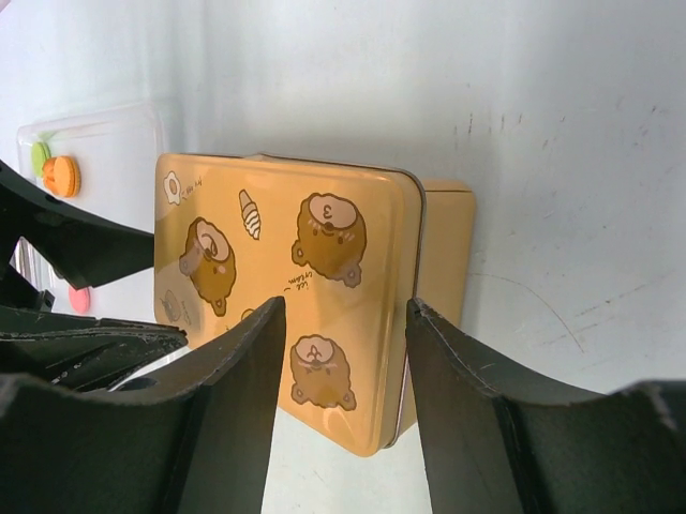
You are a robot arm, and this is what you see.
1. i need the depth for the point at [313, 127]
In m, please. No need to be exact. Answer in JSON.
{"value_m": 0.24}
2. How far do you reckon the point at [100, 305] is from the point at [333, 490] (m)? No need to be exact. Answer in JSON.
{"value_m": 0.35}
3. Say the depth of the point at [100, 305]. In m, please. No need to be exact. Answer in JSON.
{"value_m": 0.47}
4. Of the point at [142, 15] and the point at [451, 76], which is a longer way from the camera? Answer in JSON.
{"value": "point at [142, 15]"}
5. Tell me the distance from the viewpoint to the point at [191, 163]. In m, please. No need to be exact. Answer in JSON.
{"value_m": 0.24}
